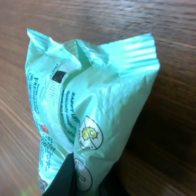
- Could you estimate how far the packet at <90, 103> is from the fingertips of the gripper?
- 46mm
